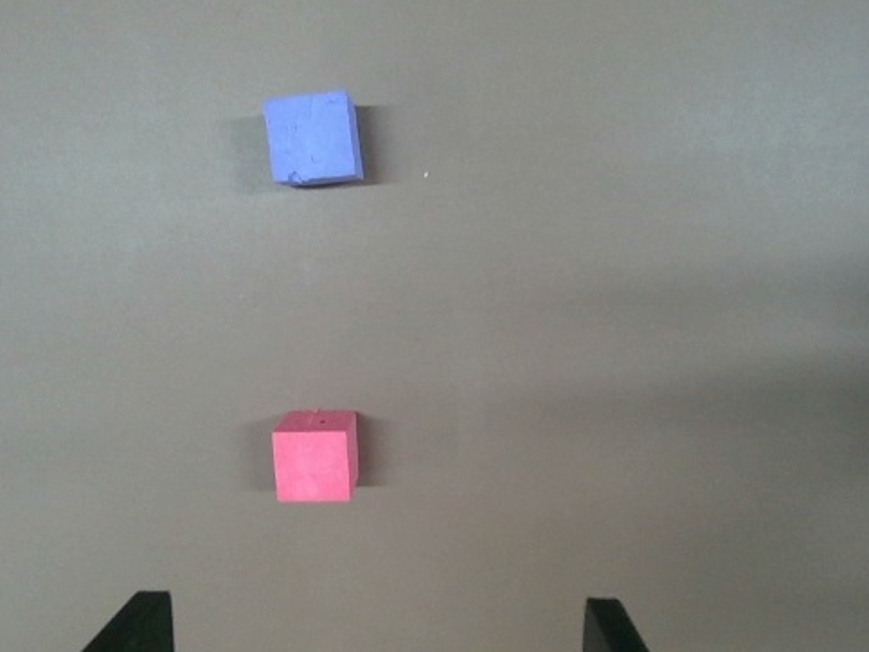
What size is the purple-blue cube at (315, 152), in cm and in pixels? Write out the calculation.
Physical size ≈ 6.2 cm
Opposite edges: (308, 95), (319, 185)
Apparent size = sqrt((319 - 308)^2 + (185 - 95)^2) = 91 px
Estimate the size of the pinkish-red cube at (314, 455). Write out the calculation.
Physical size ≈ 7.5 cm
Opposite edges: (314, 411), (314, 501)
Apparent size = 501 - 411 = 90 px
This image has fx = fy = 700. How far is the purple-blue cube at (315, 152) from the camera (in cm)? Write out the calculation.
Depth = focal length * physical size / apparent size = 700 * 6.2 / 91 = 47.7 cm
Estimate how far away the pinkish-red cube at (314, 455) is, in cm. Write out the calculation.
Depth = focal length * physical size / apparent size = 700 * 7.5 / 90 = 58.3 cm
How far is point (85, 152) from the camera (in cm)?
56.1
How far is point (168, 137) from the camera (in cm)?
55.7
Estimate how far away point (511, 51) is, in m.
0.54
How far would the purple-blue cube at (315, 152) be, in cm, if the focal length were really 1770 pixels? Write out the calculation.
Depth = focal length * physical size / apparent size = 1770 * 6.2 / 91 = 120.6 cm
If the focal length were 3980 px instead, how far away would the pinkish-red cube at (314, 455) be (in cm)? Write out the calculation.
Depth = focal length * physical size / apparent size = 3980 * 7.5 / 90 = 331.7 cm
